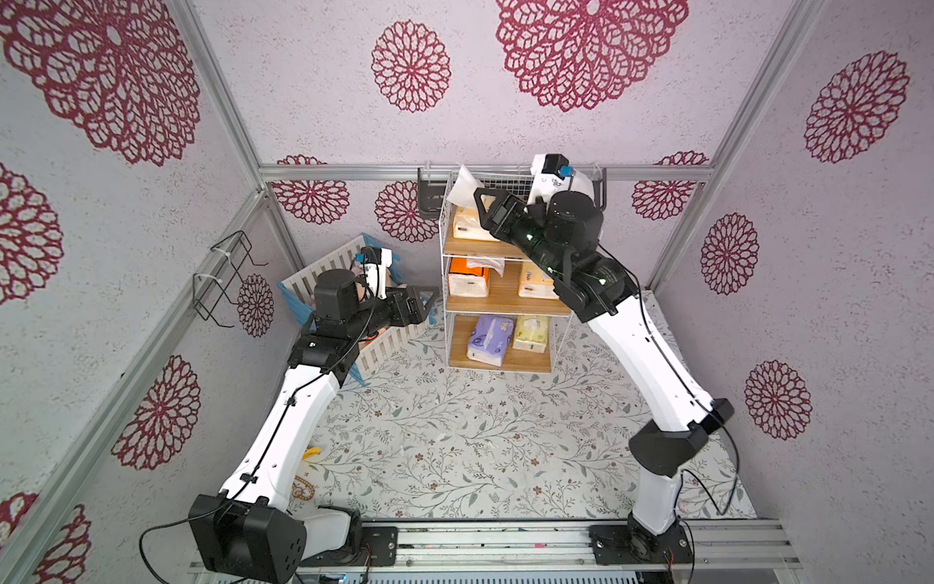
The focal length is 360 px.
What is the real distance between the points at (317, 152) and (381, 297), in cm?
53.6
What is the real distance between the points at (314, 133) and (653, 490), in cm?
104.1
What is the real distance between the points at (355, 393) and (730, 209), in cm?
109.5
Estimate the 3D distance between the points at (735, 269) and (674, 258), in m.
0.249
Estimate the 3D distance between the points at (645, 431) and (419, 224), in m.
0.837
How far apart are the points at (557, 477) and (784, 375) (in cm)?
53.7
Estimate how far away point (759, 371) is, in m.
0.841
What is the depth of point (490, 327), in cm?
104.2
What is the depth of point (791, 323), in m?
0.766
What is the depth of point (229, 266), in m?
0.809
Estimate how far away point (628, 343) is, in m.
0.477
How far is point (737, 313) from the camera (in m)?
0.911
